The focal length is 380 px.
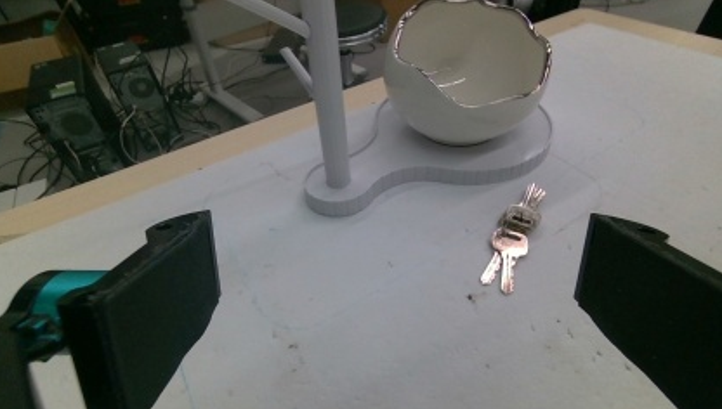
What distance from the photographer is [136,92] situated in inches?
54.94

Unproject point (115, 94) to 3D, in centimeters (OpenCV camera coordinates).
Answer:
(-91.4, -41.0, 138.9)

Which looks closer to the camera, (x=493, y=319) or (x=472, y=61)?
(x=493, y=319)

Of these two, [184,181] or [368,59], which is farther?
[368,59]

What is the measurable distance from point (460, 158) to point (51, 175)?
175.9cm

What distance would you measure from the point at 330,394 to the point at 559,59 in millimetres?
483

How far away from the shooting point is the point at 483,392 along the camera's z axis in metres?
0.20

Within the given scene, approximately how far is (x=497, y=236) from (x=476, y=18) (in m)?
0.20

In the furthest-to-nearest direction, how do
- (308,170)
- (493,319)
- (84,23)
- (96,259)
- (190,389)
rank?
(84,23) > (308,170) > (96,259) > (493,319) > (190,389)

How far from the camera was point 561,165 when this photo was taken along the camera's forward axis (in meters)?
0.33

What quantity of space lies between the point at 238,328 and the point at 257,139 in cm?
23.6

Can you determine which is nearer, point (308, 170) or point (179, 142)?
point (308, 170)

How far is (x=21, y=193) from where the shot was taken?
1.14 metres

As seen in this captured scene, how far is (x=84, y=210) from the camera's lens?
34.4cm

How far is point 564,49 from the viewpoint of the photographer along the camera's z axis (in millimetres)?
502

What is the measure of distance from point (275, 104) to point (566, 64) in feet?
4.85

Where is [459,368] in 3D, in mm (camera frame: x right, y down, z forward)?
(54, 91, 208)

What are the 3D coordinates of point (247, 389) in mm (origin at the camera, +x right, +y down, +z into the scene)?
(-63, 102, 206)

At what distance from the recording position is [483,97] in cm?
36.1

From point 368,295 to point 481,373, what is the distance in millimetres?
81

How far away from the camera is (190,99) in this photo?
180.2 centimetres

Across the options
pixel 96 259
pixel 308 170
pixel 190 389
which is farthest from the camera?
pixel 308 170

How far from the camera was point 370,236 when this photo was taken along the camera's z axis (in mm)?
283
